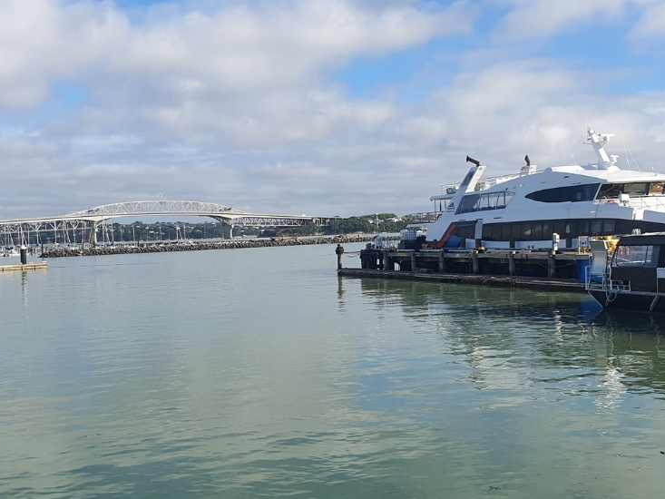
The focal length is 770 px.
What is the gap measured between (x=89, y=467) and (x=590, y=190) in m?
34.5

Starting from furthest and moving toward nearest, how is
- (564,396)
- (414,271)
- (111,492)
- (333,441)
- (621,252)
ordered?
1. (414,271)
2. (621,252)
3. (564,396)
4. (333,441)
5. (111,492)

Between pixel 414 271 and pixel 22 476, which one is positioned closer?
pixel 22 476

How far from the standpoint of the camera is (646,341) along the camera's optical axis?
25091 mm

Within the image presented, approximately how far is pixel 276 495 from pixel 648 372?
41.3 ft

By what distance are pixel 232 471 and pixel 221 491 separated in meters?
0.91

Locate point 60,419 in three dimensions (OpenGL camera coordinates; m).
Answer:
(-5.72, -3.58, -15.74)

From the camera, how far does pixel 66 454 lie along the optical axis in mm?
13280

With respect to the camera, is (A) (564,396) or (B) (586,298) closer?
(A) (564,396)

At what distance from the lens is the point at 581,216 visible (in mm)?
41671

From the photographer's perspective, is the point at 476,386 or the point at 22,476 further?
the point at 476,386

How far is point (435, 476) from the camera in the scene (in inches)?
486

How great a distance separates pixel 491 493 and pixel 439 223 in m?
43.7

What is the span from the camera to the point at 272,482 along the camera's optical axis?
11951mm

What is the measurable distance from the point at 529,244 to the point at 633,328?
17777 mm

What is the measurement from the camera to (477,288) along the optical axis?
4563cm

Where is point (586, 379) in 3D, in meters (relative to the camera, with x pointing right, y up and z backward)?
(6.13, -3.16, -19.45)

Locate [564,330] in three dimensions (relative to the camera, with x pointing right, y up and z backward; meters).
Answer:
(8.00, -2.82, -27.70)

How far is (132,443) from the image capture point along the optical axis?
14.0 metres

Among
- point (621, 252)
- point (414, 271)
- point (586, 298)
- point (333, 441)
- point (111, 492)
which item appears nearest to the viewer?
point (111, 492)

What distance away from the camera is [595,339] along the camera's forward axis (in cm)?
2555

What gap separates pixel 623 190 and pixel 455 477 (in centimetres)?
3239

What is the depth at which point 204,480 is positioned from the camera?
12.0m
